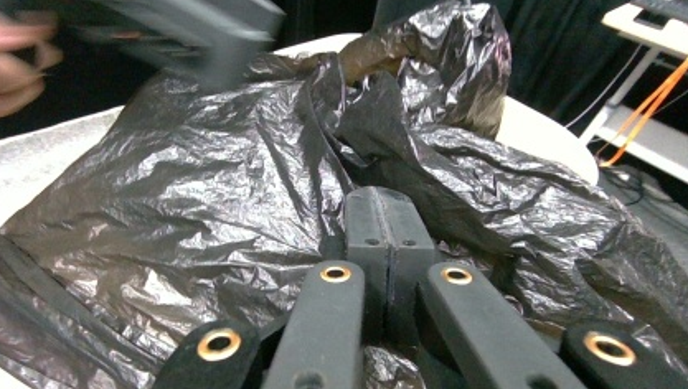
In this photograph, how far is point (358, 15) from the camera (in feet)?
4.39

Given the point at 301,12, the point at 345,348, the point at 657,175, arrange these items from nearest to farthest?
1. the point at 345,348
2. the point at 301,12
3. the point at 657,175

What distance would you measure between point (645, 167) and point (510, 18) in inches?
37.27

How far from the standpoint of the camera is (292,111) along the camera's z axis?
7.75 inches

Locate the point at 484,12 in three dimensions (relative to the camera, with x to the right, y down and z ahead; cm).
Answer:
(7.1, -9.2, 17.9)

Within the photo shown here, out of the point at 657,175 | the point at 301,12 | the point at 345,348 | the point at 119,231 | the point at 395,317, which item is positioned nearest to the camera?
the point at 345,348

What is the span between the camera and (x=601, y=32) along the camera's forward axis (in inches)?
59.99

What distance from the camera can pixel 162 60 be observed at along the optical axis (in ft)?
0.41

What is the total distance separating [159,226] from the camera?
168mm

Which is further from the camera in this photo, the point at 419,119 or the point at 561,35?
the point at 561,35

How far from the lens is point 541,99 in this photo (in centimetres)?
184.8

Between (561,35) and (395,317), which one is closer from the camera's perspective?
(395,317)

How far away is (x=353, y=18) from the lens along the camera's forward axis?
135.9cm

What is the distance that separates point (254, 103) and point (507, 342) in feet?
0.59

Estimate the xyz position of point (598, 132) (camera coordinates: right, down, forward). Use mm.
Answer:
(1045, -255, 1462)

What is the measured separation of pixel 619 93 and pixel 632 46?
0.25m

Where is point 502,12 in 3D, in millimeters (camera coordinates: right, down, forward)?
(733, -844, 1644)

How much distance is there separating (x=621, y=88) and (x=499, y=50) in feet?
5.09

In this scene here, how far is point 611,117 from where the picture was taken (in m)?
1.42

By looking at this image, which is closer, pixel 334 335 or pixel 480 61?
pixel 334 335

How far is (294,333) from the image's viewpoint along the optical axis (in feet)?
0.18

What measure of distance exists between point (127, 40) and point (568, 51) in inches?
78.87

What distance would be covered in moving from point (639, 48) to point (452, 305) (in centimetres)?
190.3
